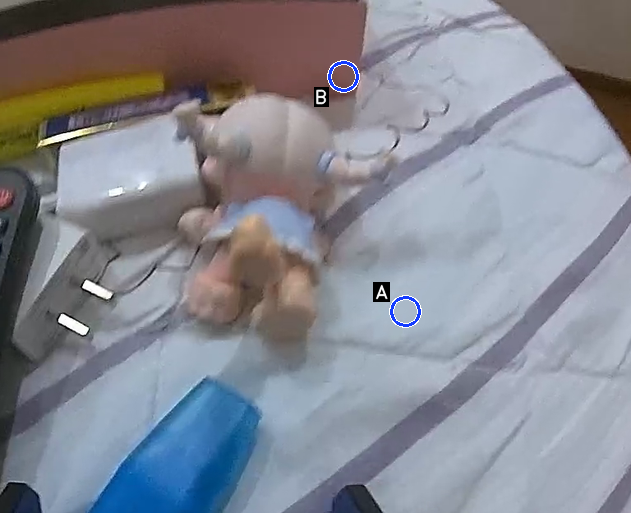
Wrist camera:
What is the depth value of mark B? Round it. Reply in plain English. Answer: About 0.20 m.
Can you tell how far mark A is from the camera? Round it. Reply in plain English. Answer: The camera is 0.15 m from mark A.
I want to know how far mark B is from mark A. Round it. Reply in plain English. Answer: My estimate is 0.10 m.
